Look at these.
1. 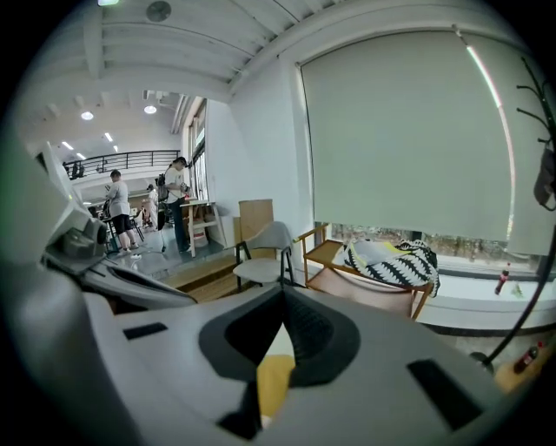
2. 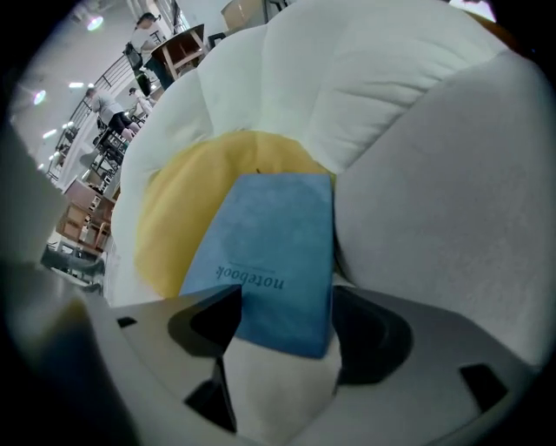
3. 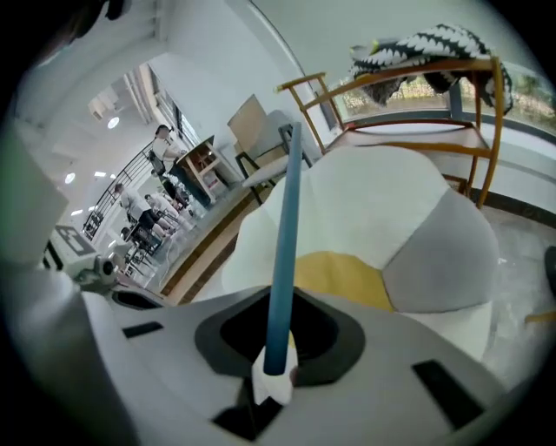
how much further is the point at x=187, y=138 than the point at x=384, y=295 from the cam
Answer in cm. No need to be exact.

337cm

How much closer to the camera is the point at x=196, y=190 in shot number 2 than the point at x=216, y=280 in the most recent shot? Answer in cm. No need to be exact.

88cm

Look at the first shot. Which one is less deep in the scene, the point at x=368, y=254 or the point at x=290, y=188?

the point at x=368, y=254

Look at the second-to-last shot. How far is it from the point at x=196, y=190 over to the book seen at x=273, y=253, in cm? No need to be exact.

18cm

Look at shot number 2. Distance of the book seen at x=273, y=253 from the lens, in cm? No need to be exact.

11cm

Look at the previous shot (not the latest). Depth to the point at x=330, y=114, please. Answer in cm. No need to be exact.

14cm

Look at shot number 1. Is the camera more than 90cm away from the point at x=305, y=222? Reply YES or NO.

YES

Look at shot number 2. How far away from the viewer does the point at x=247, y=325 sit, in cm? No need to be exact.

8cm

